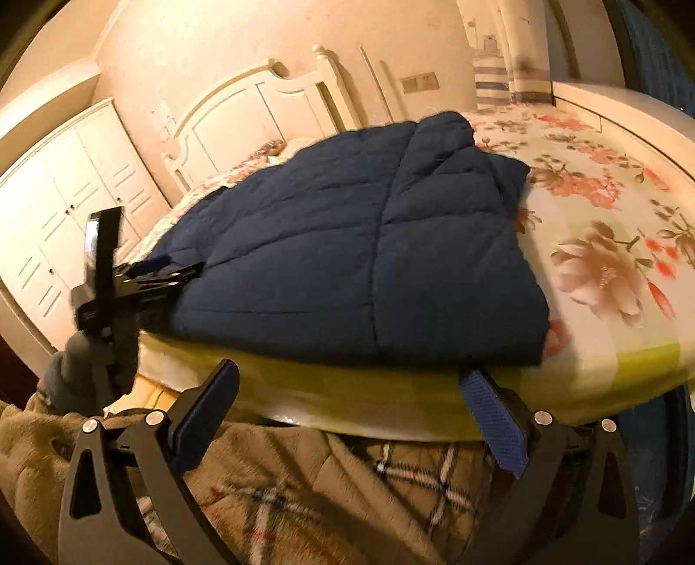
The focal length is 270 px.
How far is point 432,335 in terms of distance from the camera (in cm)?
10.7

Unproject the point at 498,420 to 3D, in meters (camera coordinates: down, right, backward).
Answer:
(0.045, 0.051, -0.073)

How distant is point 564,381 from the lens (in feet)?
0.298

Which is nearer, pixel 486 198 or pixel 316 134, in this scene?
pixel 486 198

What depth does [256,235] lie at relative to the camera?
0.613ft

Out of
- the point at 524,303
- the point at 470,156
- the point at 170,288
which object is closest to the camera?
the point at 524,303

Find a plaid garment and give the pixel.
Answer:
(326, 487)

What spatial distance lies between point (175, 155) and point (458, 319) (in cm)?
229.1

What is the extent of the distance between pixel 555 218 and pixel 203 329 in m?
0.284

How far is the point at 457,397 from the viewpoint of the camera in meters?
0.111

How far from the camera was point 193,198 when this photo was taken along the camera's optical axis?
63.4 cm

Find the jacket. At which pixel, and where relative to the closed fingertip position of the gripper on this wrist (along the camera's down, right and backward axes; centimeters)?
(348, 252), offset (-5.5, -0.2, -0.9)

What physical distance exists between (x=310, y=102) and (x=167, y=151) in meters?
1.333

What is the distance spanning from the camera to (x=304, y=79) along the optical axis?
1.017 meters

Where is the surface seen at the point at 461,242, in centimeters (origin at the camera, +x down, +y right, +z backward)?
(-2.1, 5.1, -11.4)

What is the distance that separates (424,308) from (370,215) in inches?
2.62

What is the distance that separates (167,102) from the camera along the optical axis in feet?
4.032

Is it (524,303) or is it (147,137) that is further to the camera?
(147,137)

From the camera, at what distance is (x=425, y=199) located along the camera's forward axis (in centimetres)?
14.0
